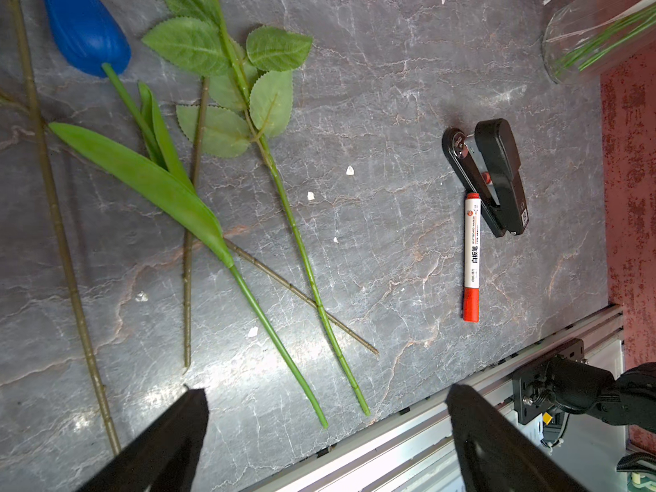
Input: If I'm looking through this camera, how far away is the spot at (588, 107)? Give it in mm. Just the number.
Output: 512
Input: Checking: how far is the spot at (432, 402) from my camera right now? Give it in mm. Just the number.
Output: 314
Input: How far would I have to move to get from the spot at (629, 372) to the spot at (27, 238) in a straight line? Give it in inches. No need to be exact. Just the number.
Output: 23
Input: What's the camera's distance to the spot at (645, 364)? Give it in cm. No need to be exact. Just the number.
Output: 34
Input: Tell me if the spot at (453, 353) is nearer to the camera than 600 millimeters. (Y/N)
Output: Y.
